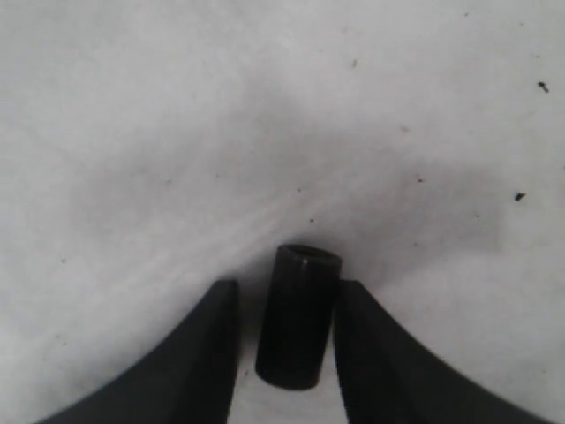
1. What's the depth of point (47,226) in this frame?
10.7 cm
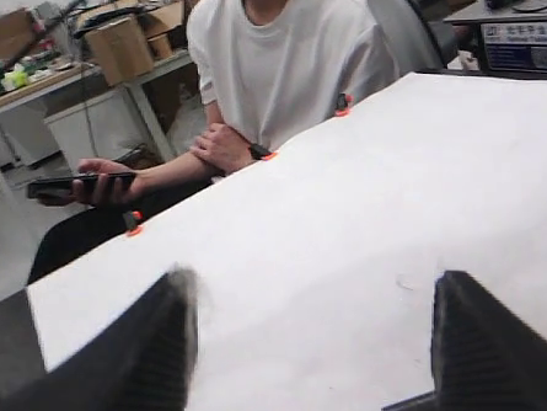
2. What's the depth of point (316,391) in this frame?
38.5 cm
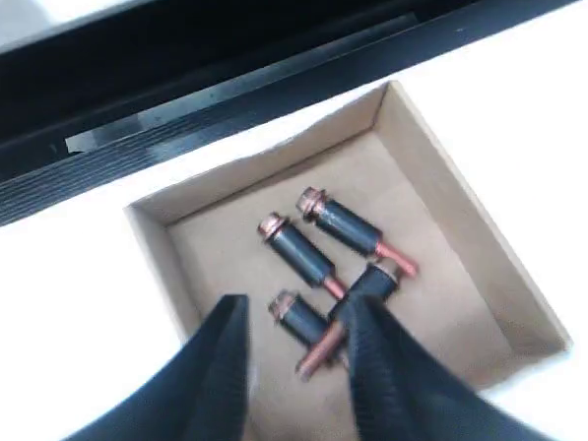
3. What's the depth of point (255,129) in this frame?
25.5 cm
